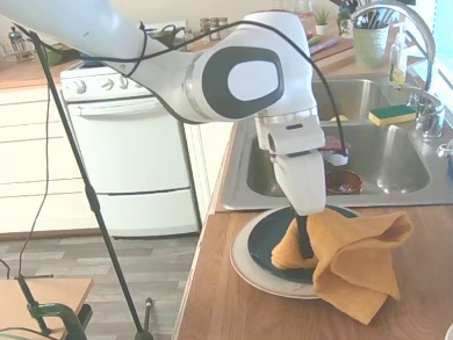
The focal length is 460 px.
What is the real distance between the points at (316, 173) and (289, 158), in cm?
3.8
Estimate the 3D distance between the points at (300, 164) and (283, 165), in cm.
2.1
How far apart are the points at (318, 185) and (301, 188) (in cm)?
2.2
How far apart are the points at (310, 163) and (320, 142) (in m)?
0.028
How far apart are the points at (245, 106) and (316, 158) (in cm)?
11.0
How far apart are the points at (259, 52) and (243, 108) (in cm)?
6.9
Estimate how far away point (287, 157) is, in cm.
57.7
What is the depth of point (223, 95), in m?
0.532
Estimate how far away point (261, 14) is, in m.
0.567
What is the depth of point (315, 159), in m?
0.567
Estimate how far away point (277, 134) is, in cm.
58.5
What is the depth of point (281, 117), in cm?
59.7
